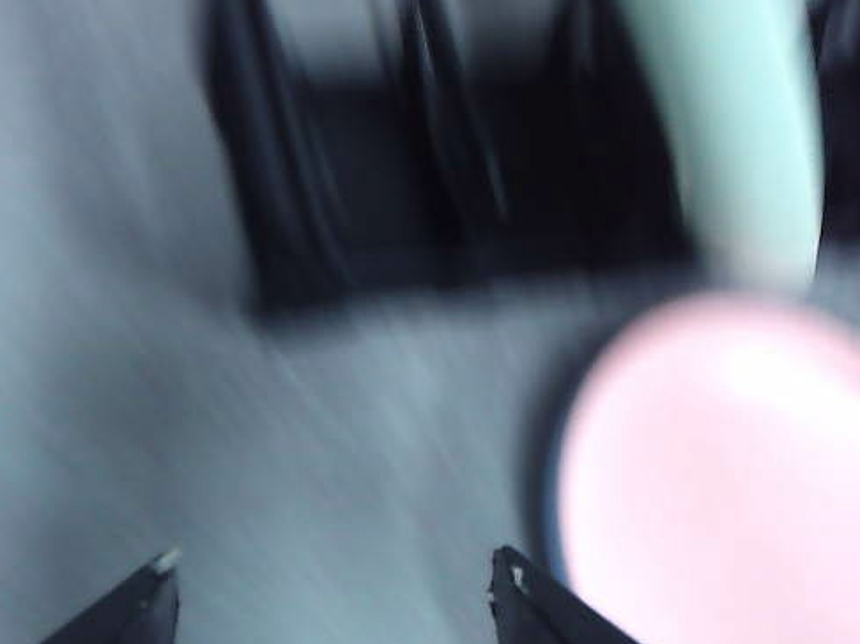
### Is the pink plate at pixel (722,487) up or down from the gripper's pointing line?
down

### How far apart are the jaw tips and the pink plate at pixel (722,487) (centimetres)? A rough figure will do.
roughly 27 cm

